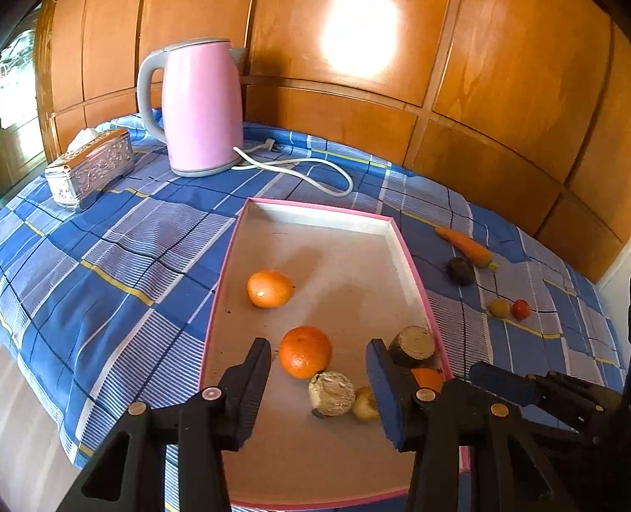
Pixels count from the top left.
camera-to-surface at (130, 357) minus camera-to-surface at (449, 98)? Just about -0.218 meters.
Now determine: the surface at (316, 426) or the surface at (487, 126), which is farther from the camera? The more distant is the surface at (487, 126).
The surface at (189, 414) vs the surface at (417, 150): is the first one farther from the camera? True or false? False
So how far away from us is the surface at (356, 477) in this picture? About 0.127 meters from the camera.
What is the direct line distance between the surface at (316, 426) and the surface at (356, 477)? Somewhere around 0.050 meters.
